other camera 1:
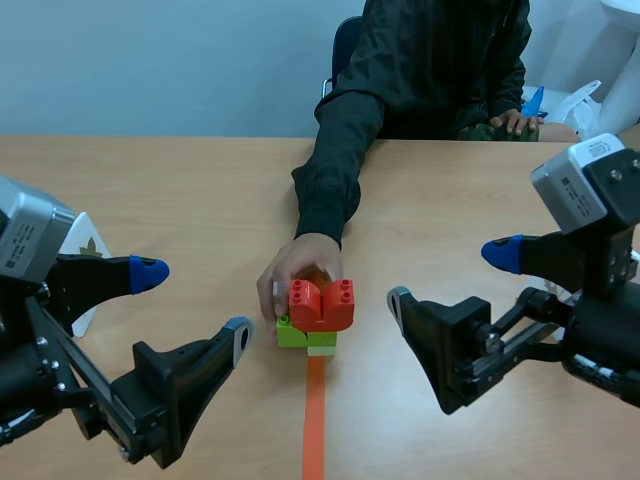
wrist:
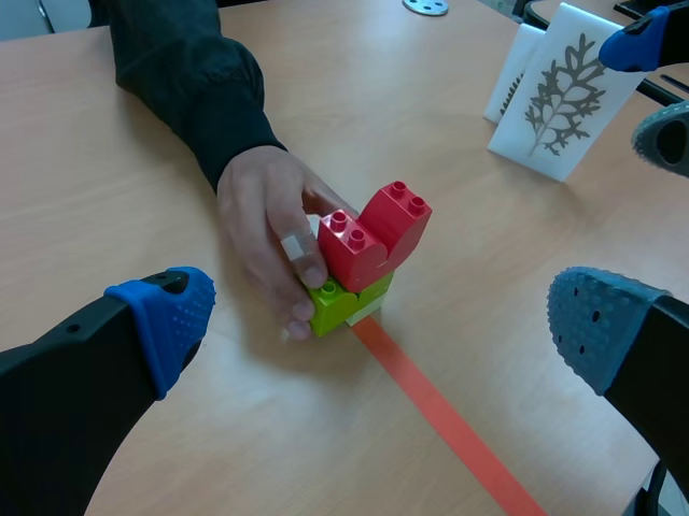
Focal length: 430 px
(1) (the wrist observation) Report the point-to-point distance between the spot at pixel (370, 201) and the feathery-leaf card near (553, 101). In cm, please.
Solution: 26.5 cm
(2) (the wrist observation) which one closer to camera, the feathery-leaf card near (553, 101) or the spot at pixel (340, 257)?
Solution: the spot at pixel (340, 257)
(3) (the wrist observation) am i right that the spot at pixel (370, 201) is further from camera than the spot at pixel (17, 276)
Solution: nope
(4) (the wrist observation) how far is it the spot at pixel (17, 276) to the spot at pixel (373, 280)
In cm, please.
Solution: 24.5 cm
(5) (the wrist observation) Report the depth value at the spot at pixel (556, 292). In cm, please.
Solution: 10.6 cm
